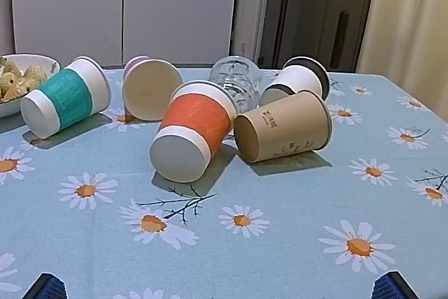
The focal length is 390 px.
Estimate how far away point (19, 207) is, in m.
0.306
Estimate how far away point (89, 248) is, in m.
0.280
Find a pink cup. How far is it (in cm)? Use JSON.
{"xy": [150, 90], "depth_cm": 44.4}
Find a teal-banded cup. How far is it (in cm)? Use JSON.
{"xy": [66, 104], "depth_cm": 39.3}
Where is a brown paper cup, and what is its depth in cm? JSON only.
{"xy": [284, 127], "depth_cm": 38.1}
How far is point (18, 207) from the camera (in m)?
0.306
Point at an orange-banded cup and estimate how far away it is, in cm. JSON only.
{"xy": [192, 128], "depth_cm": 34.0}
